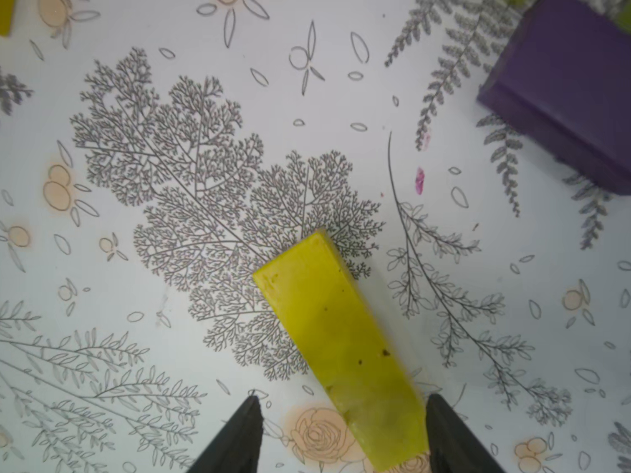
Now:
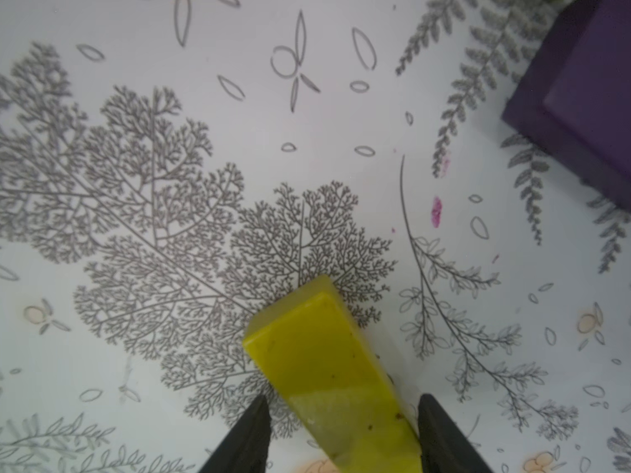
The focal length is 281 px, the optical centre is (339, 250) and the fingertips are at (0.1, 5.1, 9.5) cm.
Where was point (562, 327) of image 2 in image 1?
[547, 301]
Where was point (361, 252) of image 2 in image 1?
[354, 213]
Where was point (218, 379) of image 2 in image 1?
[232, 315]
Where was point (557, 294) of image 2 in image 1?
[539, 266]
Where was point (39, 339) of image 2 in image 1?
[106, 265]
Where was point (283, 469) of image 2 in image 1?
[280, 412]
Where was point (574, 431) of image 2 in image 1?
[569, 418]
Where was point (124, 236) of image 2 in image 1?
[173, 187]
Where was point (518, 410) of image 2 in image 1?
[505, 384]
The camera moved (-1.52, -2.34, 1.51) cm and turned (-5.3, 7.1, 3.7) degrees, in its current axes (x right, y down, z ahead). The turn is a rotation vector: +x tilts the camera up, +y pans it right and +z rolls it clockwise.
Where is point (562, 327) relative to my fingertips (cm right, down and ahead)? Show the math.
Match in image 1: (547, 301)
Lens distortion: small
Corrected for the turn = (547, 301) rotated by (5.3, -7.1, -3.7) degrees = (497, 260)
Disparity in y = 260 - 327 = -67 px
Pixels from centre = 260 - 250 = 10 px
Depth = (focal length * move down - pixels from centre * move ahead) / disparity = (281 * (-2.34) - 10 * 1.51) / (-67) = (-657.54 - 15.1) / (-67) = -672.64 / (-67) = 10.0 cm
Right of the camera: about 8.0 cm
Down from the camera: about 2.6 cm
From the fingertips = (right, down, depth) - fingertips = (8.0, 2.6, 10.0) - (0.1, 5.1, 9.5) = (7.9, -2.5, 0.5) cm
If I closed now, would that point be between the fingertips? no
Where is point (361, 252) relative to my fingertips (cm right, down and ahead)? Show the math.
Match in image 1: (354, 213)
Lens distortion: small
Corrected for the turn = (354, 213) rotated by (5.3, -7.1, -3.7) degrees = (316, 186)
Disparity in y = 186 - 252 = -66 px
Pixels from centre = 186 - 250 = -64 px
Depth = (focal length * move down - pixels from centre * move ahead) / disparity = (281 * (-2.34) - (-64) * 1.51) / (-66) = (-657.54 - (-96.64)) / (-66) = -560.9 / (-66) = 8.5 cm
Right of the camera = (x - centre x) * depth / focal length = (361 - 339) * 8.5 / 281 = 0.7 cm
Down from the camera = (y - centre y) * depth / focal length = (252 - 250) * 8.5 / 281 = 0.1 cm
From the fingertips = (right, down, depth) - fingertips = (0.7, 0.1, 8.5) - (0.1, 5.1, 9.5) = (0.6, -5.0, -1.0) cm
If I closed now, would that point be between the fingertips? no
